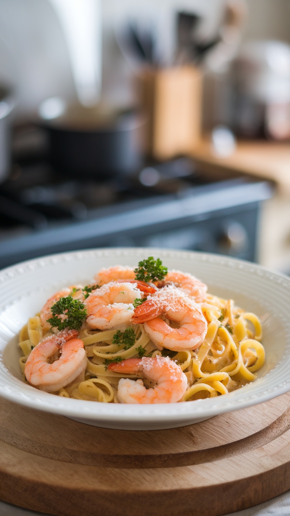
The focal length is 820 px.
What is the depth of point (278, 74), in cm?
153.2
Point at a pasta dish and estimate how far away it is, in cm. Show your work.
Pixel: (141, 339)
Edges: (19, 339), (261, 339)
Span in the image = 261 - 19 = 242 px
Real span: about 20.6 cm
Depth = focal length * real span / span in the image = 820 * 20.6 / 242 = 69.8 cm
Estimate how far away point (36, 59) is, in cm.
138.7
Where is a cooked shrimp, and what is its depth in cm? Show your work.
Pixel: (154, 373)
Edges: (107, 368), (186, 382)
Span in the image = sqrt((186 - 107)^2 + (382 - 368)^2) = 80 px
Real span: about 6.3 cm
Depth = focal length * real span / span in the image = 820 * 6.3 / 80 = 64.6 cm
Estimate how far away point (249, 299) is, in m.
0.792
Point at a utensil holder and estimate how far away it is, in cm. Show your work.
Pixel: (171, 110)
Edges: (169, 158), (171, 67)
Span in the image = sqrt((171 - 169)^2 + (158 - 67)^2) = 91 px
Real span: about 16.8 cm
Depth = focal length * real span / span in the image = 820 * 16.8 / 91 = 151.4 cm
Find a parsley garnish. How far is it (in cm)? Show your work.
Pixel: (67, 314)
Edges: (47, 321), (84, 307)
Span in the image = sqrt((84 - 47)^2 + (321 - 307)^2) = 40 px
Real span: about 3.4 cm
Depth = focal length * real span / span in the image = 820 * 3.4 / 40 = 69.7 cm
